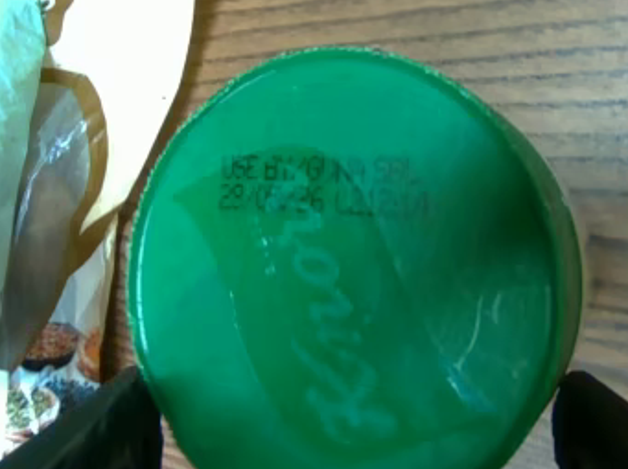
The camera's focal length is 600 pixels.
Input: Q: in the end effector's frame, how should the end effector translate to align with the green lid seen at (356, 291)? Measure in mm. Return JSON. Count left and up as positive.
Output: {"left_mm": 2, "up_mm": 26}
